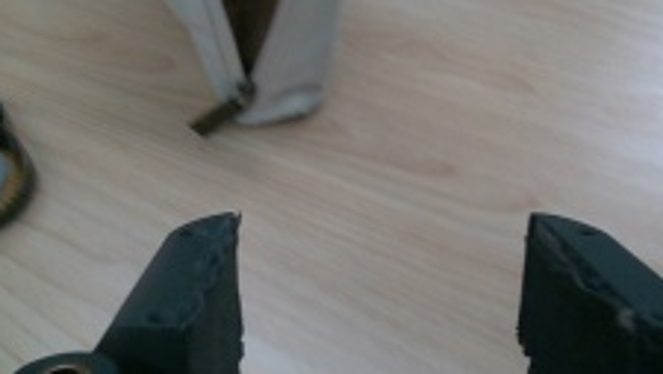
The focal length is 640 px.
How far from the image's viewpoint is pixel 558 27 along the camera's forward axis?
297 millimetres

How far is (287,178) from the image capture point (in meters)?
0.244

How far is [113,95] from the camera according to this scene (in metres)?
0.279

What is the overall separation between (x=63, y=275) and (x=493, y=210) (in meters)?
0.153

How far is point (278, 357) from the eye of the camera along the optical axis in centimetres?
19.6

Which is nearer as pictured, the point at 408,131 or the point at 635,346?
the point at 635,346

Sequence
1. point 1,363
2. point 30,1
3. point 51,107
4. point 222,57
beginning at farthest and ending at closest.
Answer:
1. point 30,1
2. point 51,107
3. point 222,57
4. point 1,363

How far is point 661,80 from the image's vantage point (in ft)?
0.887

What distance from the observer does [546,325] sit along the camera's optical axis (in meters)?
0.088

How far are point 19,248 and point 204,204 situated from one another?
0.221 ft

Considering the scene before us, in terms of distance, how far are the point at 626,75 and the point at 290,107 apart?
0.143 metres

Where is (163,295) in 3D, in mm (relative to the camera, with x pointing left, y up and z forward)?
(20, -13, 76)

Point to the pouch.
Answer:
[296,4]

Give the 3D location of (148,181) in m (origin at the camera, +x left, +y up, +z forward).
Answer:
(0.070, 0.002, 0.245)

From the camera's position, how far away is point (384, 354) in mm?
195

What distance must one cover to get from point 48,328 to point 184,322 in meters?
0.158

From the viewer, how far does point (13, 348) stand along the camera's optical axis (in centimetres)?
20.1

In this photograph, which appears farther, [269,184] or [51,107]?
[51,107]
